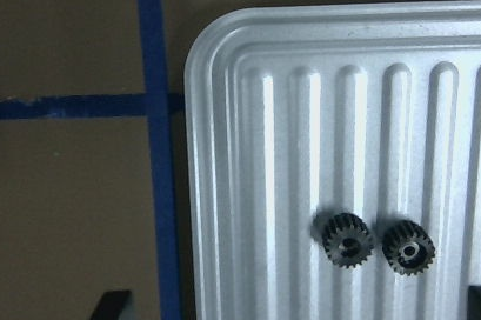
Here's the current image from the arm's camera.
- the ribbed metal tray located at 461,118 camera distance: 246 mm
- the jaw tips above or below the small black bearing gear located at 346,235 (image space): below
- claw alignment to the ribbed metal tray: 80 mm right; 41 mm up
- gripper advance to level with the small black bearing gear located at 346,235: 84 mm
